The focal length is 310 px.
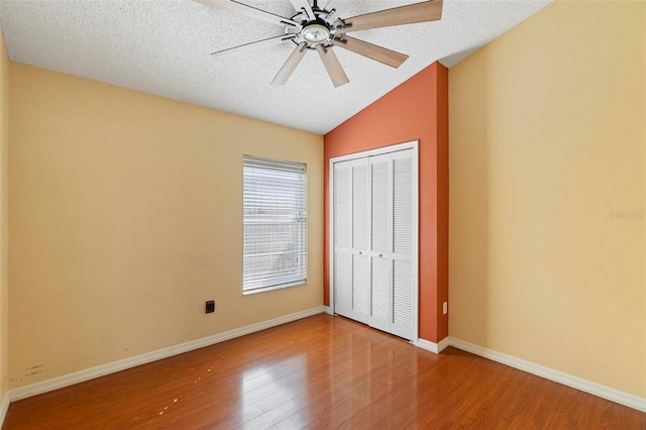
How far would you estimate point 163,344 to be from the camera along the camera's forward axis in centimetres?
286

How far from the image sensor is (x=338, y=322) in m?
3.77

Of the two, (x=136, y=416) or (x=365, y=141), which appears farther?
(x=365, y=141)

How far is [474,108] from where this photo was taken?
9.77 feet

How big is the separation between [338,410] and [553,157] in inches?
101

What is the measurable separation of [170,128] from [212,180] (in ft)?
2.00

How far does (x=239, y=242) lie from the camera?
3.38 meters

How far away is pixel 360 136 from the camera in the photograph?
3668 mm

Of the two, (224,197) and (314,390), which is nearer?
(314,390)

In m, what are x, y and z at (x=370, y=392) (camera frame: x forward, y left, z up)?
(2.32, -0.36, -1.34)

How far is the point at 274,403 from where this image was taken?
7.22 ft

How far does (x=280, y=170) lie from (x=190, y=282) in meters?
1.61

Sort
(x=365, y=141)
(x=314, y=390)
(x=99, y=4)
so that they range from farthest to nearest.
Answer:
(x=365, y=141)
(x=314, y=390)
(x=99, y=4)

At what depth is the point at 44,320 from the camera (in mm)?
2320

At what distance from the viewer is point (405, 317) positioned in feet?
10.7

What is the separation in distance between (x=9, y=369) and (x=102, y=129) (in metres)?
1.89

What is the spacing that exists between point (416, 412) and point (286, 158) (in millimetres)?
2846

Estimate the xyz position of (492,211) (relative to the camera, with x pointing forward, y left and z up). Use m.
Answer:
(2.86, -1.57, 0.03)

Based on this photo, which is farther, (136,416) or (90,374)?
(90,374)

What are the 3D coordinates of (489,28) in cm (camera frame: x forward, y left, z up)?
(266, -143, 160)

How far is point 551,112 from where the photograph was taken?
2.53 m

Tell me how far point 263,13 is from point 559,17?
2424mm

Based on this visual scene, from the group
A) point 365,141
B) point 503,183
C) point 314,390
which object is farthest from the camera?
point 365,141
